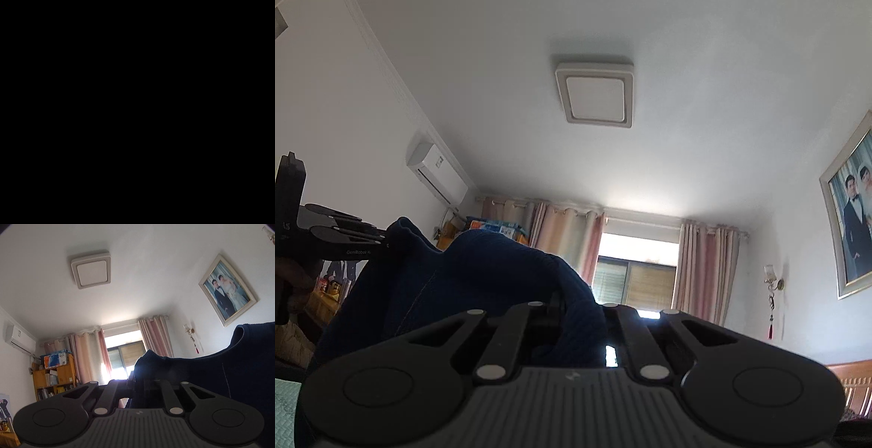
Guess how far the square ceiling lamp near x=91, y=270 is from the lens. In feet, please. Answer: 4.2ft
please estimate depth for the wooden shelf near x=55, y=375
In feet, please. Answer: 6.5ft
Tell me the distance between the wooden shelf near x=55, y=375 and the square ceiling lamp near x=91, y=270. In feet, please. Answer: 6.3ft
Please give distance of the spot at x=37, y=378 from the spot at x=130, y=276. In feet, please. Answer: 8.2ft
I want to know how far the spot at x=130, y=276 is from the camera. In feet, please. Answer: 5.7ft
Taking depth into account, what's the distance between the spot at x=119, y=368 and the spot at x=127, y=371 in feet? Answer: 0.8ft
